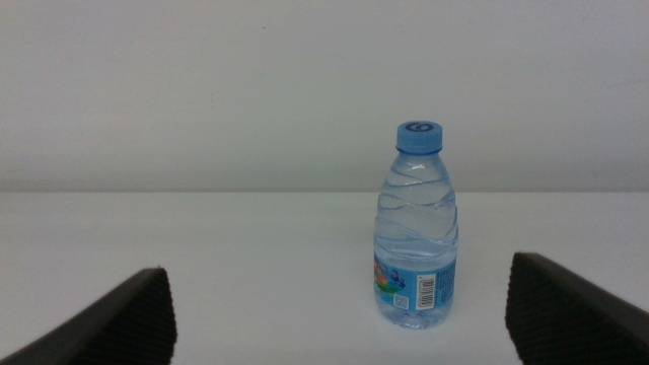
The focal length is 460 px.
<question>How far is it, along the gripper's heading, from the fingertips to the bottle? Measure in cm. Round it.</question>
<answer>20cm</answer>
<question>Estimate how far the bottle sits to the left or right of the gripper tips. Measure in cm. Round it.</question>
<answer>6cm right</answer>
